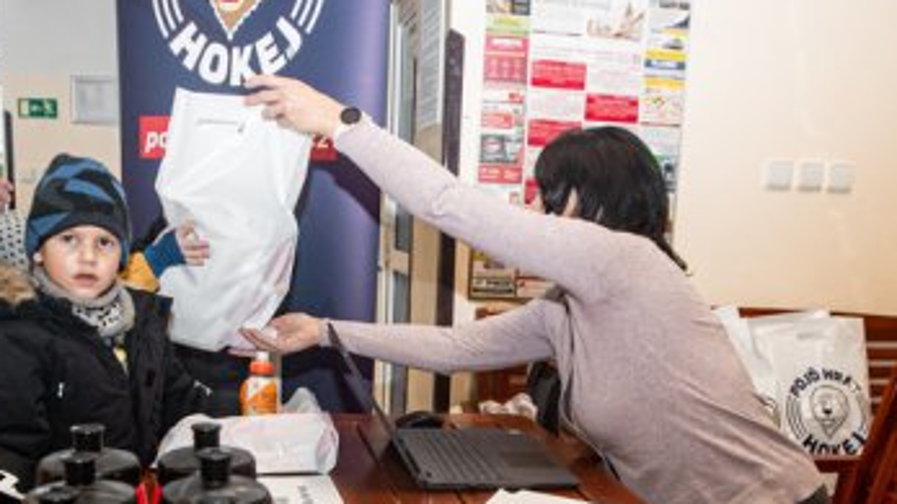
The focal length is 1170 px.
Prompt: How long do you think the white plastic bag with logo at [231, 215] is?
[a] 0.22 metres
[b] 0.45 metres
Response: [b]

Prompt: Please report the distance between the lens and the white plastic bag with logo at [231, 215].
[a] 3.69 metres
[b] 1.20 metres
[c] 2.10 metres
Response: [c]

